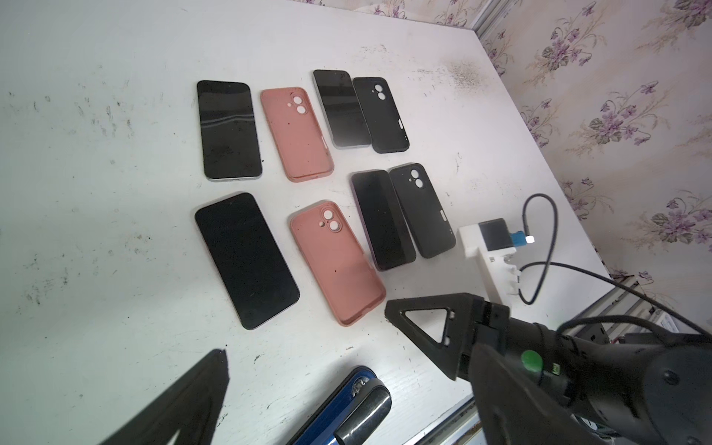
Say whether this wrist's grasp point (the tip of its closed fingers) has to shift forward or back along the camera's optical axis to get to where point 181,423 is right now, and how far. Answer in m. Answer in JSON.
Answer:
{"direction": "back", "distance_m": 0.024}

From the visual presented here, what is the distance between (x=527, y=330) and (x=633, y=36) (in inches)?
27.22

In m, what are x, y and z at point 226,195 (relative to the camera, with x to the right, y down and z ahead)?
(-0.161, -0.028, 0.324)

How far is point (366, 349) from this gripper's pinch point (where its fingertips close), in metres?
0.25

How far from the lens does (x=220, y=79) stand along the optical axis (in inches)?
14.78

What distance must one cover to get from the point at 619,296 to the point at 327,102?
721 millimetres

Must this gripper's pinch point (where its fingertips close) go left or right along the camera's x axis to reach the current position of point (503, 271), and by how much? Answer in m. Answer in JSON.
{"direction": "right", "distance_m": 0.145}

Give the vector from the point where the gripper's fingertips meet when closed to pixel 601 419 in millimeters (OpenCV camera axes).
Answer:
(184, 86, 89)

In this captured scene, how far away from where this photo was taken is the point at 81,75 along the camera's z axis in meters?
0.31

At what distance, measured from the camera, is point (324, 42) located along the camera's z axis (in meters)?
0.48

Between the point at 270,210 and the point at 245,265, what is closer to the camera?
the point at 245,265

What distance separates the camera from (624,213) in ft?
1.91

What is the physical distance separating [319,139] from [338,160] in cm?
4.2

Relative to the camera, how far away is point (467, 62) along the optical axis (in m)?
0.64

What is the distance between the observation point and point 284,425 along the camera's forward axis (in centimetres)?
26.5

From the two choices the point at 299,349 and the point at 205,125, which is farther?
the point at 205,125

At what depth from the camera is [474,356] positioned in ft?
0.31

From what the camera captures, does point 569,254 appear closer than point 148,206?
No

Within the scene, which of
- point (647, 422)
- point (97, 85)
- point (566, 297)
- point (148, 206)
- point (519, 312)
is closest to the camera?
point (647, 422)

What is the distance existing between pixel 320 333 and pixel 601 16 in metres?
0.84

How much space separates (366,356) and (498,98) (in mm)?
659

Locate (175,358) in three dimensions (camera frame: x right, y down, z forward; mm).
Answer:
(-177, 131, 252)

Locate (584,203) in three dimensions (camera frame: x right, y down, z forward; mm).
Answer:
(599, -38, 640)

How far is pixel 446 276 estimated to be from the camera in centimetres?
40.0

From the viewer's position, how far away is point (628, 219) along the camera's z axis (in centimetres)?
57.6

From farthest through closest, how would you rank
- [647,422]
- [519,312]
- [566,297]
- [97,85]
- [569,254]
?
[569,254]
[566,297]
[519,312]
[97,85]
[647,422]

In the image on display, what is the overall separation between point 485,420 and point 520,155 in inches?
25.50
